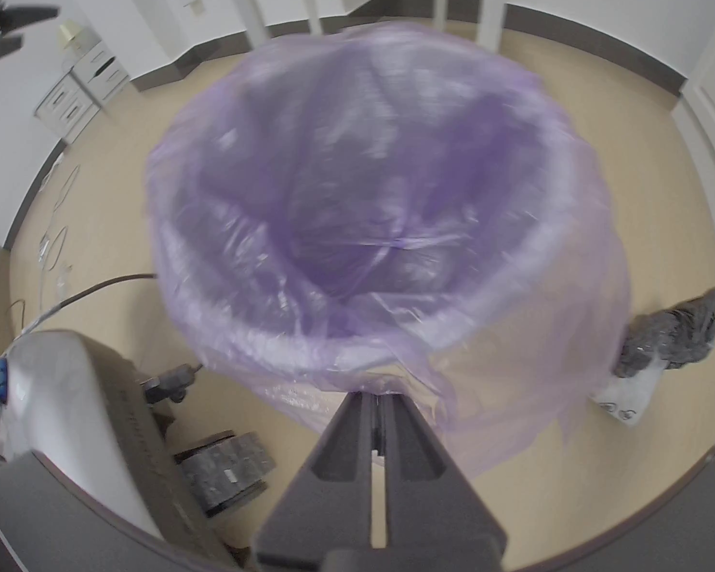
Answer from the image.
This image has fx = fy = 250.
Judging by eye, point [327, 139] is 7 inches from the camera.
When point [571, 102] and point [380, 120] are compared by camera distance, the farther is point [571, 102].
Comparing point [583, 421] and point [160, 321], the more distant object is point [160, 321].
